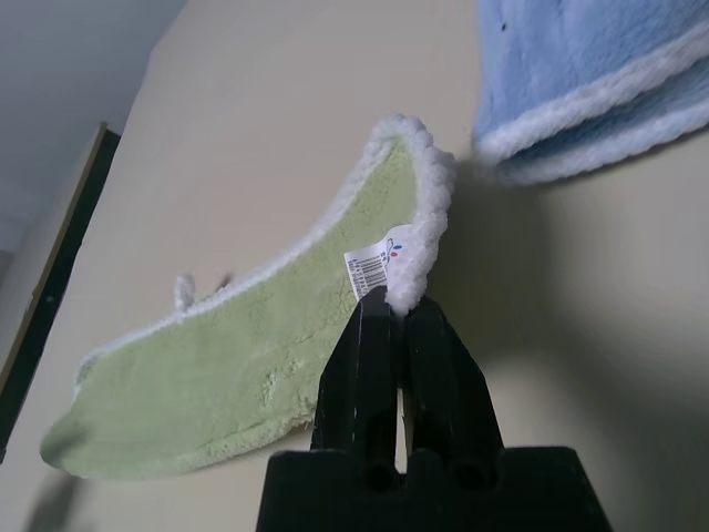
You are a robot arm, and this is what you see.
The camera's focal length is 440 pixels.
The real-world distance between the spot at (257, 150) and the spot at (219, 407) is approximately 261 millimetres.
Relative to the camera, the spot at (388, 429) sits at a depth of 83 millimetres.
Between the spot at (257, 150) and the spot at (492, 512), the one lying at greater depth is the spot at (257, 150).
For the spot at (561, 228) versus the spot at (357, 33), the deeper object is the spot at (357, 33).
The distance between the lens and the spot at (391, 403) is 84 millimetres.
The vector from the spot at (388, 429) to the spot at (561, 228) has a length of 131 millimetres.
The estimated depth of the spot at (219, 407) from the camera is 249 millimetres.
